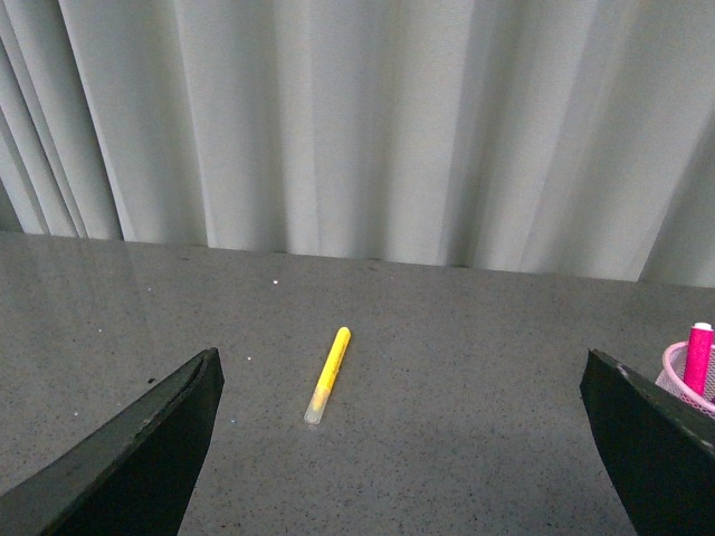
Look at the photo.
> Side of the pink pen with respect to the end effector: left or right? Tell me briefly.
Right, that's it.
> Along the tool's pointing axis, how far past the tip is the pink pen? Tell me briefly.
22.1 centimeters ahead.
